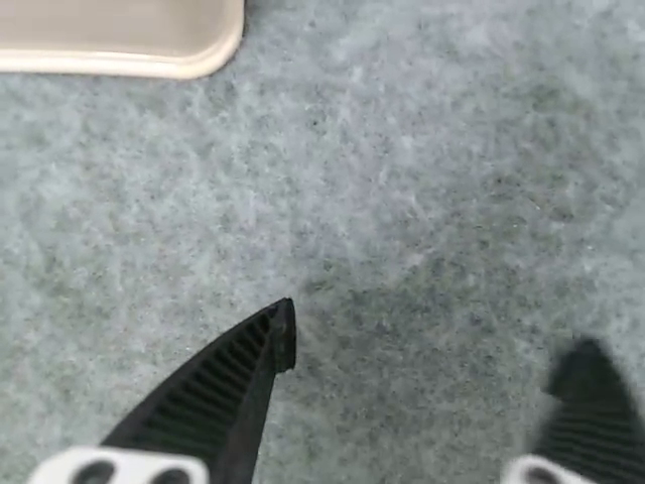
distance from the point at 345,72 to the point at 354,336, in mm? about 83 millimetres
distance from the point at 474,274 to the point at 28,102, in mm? about 149 millimetres
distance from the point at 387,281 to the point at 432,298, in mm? about 15 millimetres
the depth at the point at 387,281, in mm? about 141 millimetres
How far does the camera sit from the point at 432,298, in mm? about 140 millimetres
